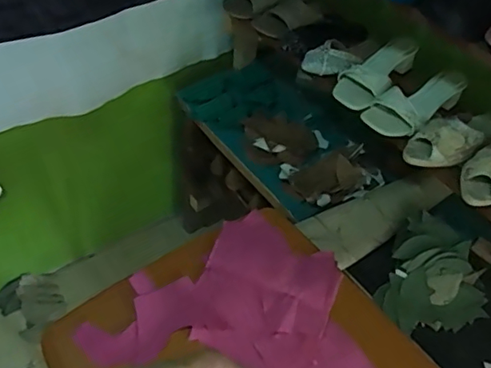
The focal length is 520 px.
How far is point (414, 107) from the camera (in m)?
0.957
